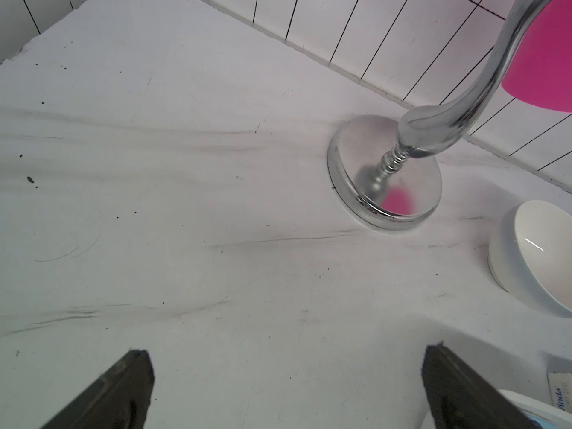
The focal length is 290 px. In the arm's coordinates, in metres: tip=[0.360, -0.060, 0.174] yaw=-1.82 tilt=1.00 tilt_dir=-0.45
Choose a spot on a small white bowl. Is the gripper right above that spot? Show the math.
Small white bowl: at (545, 260)
Going straight down, the gripper lands at: (216, 360)
Error right in the image ≈ 0.385 m
Error up in the image ≈ 0.101 m
Image right, in the arm's axes = (cos(yaw), sin(yaw)) = (cos(-1.82), sin(-1.82)) = (-0.247, -0.969)
Image up, in the arm's axes = (-sin(yaw), cos(yaw)) = (0.969, -0.247)
Move = error right * image right + error up * image up = 0.385 * (-0.247, -0.969) + 0.101 * (0.969, -0.247) = (0.003, -0.398) m
New position = tip + move = (0.360, -0.060) + (0.003, -0.398) = (0.363, -0.458) m
Distance to move = sqrt(0.003^2 + (-0.398)^2) = 0.398 m
Lined up (within 0.02 m)? 0.398 >= 0.02, so no
